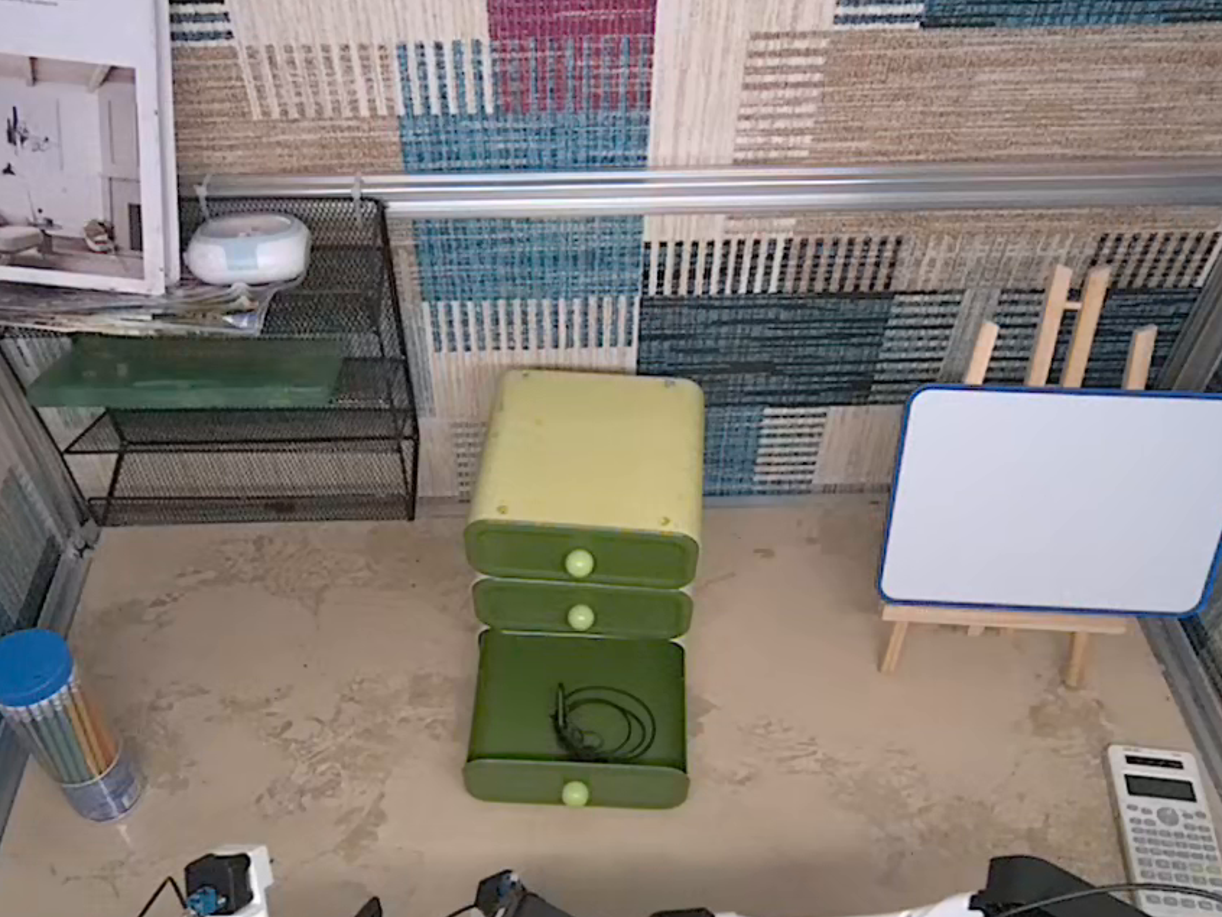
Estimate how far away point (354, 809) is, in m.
1.000
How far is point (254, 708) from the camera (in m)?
1.066
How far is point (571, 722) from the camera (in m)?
1.033
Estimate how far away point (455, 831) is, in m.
0.988
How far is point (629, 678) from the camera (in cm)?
103.3
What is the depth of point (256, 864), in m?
0.665
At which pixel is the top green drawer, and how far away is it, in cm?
(529, 553), 92.3 cm
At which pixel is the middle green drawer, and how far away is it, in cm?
(532, 604), 98.3 cm
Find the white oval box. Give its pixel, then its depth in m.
(252, 246), 0.877 m
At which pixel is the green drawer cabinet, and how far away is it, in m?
(581, 535), 0.925 m
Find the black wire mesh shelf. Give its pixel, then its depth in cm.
(267, 399), 95.5 cm
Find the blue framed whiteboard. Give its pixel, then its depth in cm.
(1019, 497), 98.6 cm
